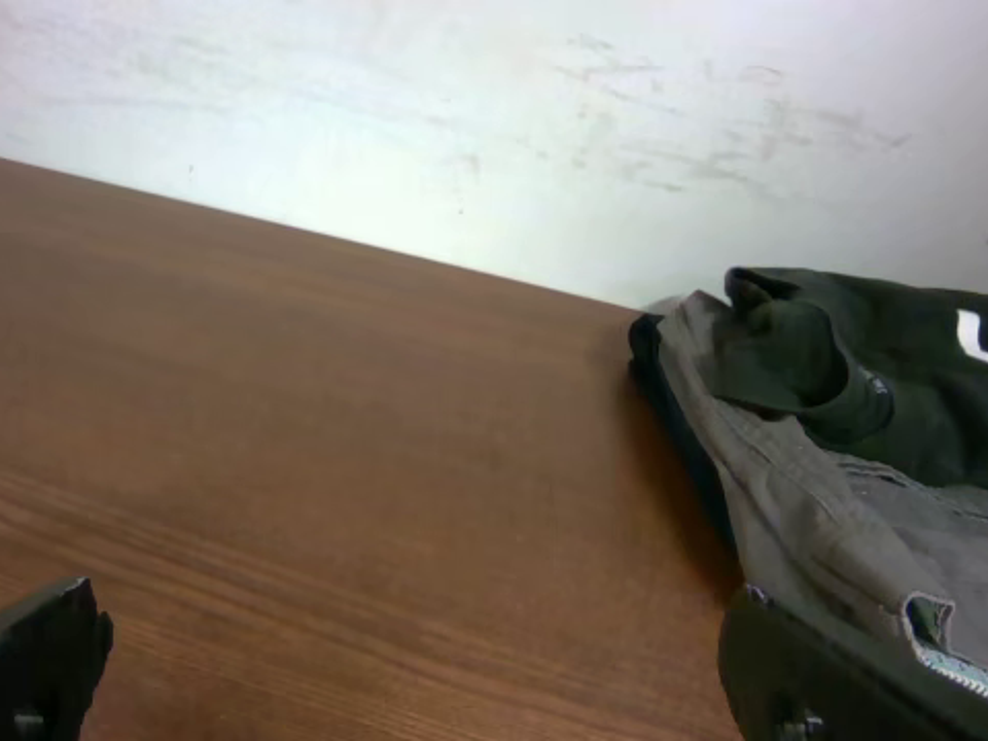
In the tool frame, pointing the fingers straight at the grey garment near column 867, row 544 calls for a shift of 18.3 cm right and 10.5 cm down.
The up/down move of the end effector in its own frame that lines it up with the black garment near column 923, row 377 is 8.6 cm down.
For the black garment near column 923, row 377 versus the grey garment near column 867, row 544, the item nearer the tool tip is the grey garment.
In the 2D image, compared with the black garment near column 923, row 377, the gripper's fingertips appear lower.
